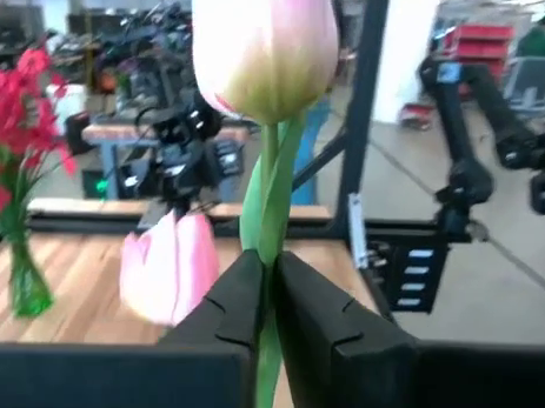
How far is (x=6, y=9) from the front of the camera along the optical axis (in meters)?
4.219

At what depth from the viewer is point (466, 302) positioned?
7.615 feet

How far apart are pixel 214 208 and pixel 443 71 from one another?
623mm

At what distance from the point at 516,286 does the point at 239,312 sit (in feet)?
9.636

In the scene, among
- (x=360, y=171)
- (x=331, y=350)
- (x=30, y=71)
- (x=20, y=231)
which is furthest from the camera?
(x=360, y=171)

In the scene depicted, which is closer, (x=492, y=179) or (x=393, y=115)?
(x=492, y=179)

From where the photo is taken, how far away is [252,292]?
0.078 metres

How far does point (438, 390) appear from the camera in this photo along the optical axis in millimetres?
37

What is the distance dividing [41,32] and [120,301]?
16.549 ft

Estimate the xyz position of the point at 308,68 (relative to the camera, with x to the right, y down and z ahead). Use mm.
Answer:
(8, -32, 91)

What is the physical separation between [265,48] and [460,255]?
308.6 centimetres

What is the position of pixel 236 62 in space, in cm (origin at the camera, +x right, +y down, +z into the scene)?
(-0.9, -3.4, 9.0)

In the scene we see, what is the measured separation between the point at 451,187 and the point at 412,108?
4379 millimetres

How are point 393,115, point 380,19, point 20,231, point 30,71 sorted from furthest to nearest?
point 393,115 > point 380,19 > point 20,231 > point 30,71

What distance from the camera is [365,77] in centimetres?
72.8

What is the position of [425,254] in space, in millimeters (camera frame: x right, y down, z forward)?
(340, 114, 888)

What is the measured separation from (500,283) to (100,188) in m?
2.548

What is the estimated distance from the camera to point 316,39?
91 millimetres

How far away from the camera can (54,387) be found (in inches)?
1.30

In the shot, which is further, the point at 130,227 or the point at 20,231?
the point at 130,227

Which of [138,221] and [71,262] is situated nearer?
[71,262]

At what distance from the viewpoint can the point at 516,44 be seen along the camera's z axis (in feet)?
13.996

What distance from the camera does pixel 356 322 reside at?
67 millimetres
